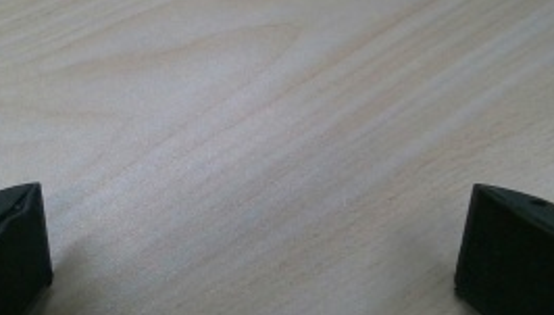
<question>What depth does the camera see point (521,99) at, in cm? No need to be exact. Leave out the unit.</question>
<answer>13</answer>
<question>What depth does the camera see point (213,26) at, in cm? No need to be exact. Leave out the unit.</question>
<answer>13</answer>
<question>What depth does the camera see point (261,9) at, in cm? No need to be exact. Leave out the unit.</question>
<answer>14</answer>
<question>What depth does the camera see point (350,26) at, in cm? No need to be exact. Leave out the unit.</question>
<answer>14</answer>
